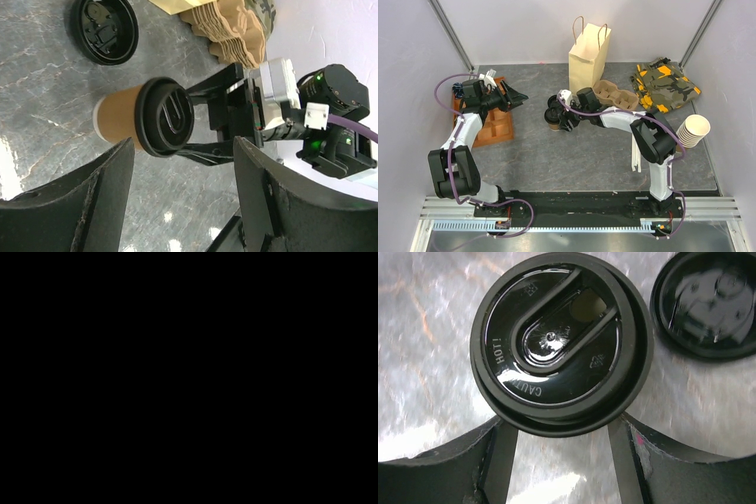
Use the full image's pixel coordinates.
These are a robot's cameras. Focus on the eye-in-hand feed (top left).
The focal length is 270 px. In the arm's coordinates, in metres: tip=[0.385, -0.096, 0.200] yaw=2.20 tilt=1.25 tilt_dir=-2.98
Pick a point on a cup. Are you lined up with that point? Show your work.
Cup: pixel (120, 117)
Going straight down, the gripper lands at: (27, 144)
Error right in the image ≈ 0.067 m
Error up in the image ≈ 0.028 m
Image right, in the arm's axes = (cos(yaw), sin(yaw)) = (cos(2.20), sin(2.20)) = (-0.589, 0.808)
Image up, in the arm's axes = (-sin(yaw), cos(yaw)) = (-0.808, -0.589)
Move = error right * image right + error up * image up = 0.067 * (-0.589, 0.808) + 0.028 * (-0.808, -0.589) = (-0.062, 0.038) m
Goal = tip + move = (0.385, -0.096) + (-0.062, 0.038) = (0.323, -0.058) m
Distance to move = sqrt((-0.062)^2 + 0.038^2) = 0.073 m
Lined up (within 0.02 m)? 0.073 >= 0.02, so no
